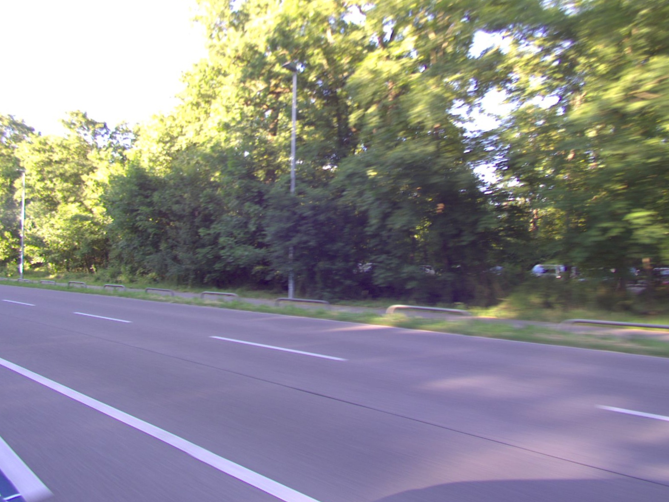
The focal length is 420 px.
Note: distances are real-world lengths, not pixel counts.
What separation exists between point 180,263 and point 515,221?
16728mm

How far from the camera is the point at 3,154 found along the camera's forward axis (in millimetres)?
46113

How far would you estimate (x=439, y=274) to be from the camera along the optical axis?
14.4 m

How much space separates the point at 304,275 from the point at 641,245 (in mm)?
9486

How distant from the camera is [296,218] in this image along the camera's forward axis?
47.6ft

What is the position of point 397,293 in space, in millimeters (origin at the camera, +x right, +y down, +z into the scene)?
(3011, 1978, 20680)

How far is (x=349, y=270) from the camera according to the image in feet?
48.9

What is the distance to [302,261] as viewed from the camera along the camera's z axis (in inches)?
579

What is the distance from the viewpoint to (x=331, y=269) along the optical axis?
14.6m

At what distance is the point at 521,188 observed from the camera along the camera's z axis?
12.6m

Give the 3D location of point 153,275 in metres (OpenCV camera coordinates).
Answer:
(-10.99, 1.48, 25.25)

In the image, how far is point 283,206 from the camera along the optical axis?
1493cm

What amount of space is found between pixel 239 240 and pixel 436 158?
11.0 metres

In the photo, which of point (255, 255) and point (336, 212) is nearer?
point (336, 212)

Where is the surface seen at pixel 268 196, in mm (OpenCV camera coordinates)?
(-2729, -2173, 17245)

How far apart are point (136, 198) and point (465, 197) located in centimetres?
1700

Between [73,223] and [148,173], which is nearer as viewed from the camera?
[148,173]

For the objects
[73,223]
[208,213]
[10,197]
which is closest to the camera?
[208,213]

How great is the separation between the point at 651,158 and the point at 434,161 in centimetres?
451

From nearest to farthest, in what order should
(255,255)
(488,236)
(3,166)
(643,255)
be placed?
(643,255)
(488,236)
(255,255)
(3,166)

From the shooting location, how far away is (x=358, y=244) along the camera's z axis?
16.0m

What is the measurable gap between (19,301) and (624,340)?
1791cm

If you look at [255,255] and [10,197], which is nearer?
[255,255]
